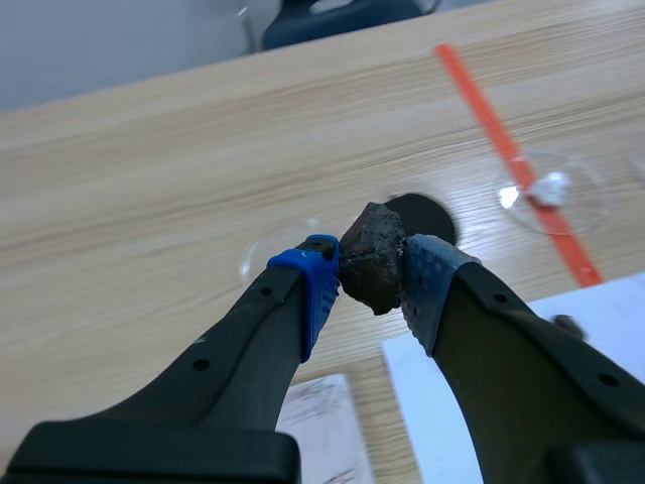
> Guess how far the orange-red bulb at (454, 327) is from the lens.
The camera can't see the orange-red bulb from here.
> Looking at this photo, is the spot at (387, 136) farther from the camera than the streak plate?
yes
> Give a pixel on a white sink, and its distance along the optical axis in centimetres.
No white sink in view, so I can't say.
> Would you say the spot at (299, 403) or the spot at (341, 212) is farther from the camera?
Comparing the spot at (299, 403) with the spot at (341, 212), the object at greater depth is the spot at (341, 212).
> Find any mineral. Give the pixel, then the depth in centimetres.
(374, 258), 12.5 cm
